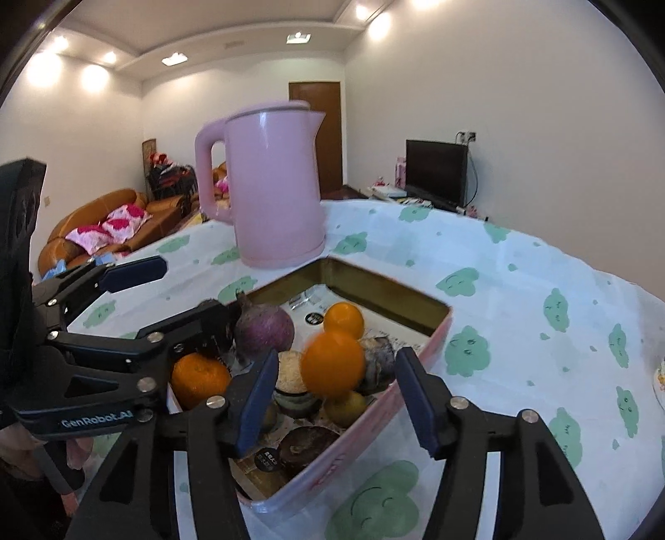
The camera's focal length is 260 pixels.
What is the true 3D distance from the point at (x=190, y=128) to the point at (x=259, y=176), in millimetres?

My estimate is 4364 millimetres.

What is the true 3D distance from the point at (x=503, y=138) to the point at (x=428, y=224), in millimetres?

My estimate is 1400 millimetres.

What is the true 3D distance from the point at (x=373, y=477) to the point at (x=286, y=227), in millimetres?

My estimate is 301 millimetres.

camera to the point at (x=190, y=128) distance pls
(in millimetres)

Around 3085 millimetres.

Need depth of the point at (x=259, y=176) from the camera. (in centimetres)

Looks like 30 centimetres.

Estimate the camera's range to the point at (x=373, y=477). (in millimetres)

Looks like 123 millimetres.

